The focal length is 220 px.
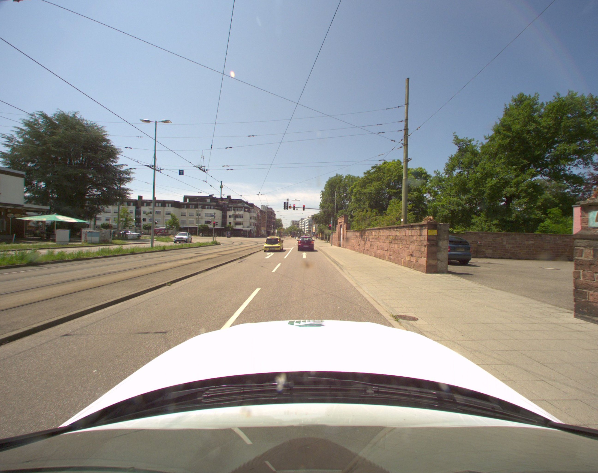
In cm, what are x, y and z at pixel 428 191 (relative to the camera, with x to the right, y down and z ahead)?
(1843, -631, 3298)

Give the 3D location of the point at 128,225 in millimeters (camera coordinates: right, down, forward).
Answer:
(-62303, -3539, 79991)

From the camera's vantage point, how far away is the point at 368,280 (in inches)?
294

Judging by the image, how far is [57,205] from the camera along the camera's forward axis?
112 ft

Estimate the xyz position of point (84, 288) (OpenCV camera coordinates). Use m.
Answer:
(-6.01, 1.44, 6.16)

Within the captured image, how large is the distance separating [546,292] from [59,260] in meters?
18.1

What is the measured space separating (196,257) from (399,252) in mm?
12176

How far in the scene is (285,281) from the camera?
7591 mm

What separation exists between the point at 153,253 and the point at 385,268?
615 inches

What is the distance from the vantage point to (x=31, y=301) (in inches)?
194

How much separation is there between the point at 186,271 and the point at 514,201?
91.0 ft

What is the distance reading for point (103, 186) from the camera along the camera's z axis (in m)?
37.4

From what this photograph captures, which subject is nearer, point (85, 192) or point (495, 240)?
point (495, 240)

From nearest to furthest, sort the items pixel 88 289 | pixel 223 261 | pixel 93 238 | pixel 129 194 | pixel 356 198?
pixel 88 289
pixel 223 261
pixel 93 238
pixel 356 198
pixel 129 194

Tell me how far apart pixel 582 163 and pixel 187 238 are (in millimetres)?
49590

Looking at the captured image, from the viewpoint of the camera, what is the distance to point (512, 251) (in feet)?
53.0

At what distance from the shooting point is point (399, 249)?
11.0 metres

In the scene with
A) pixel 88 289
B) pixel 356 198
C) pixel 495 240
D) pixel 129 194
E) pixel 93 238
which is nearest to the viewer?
pixel 88 289

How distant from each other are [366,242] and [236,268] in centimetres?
991

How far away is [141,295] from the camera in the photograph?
5828 millimetres

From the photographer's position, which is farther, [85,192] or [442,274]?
[85,192]

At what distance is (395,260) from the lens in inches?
449

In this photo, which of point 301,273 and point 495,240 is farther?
point 495,240
